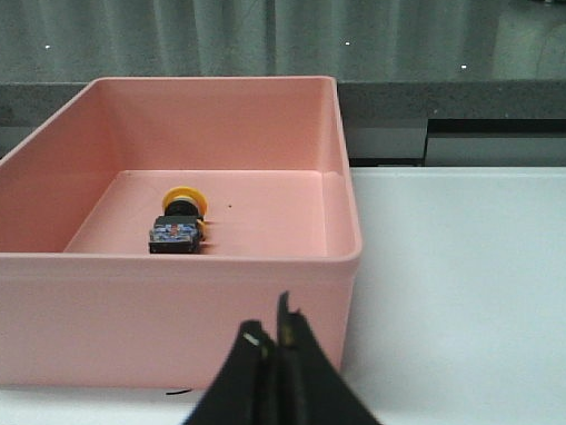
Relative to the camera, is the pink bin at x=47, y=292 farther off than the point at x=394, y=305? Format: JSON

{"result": false}

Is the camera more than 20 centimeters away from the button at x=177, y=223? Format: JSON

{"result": true}

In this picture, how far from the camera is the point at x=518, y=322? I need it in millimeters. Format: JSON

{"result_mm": 382}

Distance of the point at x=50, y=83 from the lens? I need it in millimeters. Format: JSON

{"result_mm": 561}

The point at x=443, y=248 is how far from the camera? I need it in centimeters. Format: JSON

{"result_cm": 46.1}

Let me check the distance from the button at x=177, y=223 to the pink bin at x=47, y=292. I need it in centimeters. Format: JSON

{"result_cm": 15.6}

